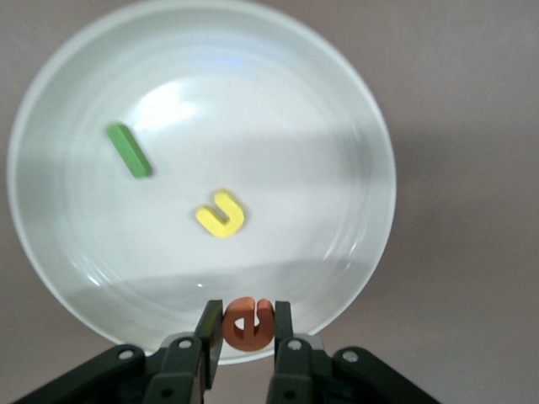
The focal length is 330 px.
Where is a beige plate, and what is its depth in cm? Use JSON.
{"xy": [278, 100], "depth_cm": 17.8}
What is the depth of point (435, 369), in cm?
24.6
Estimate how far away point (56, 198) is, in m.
0.174
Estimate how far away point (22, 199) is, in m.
0.162
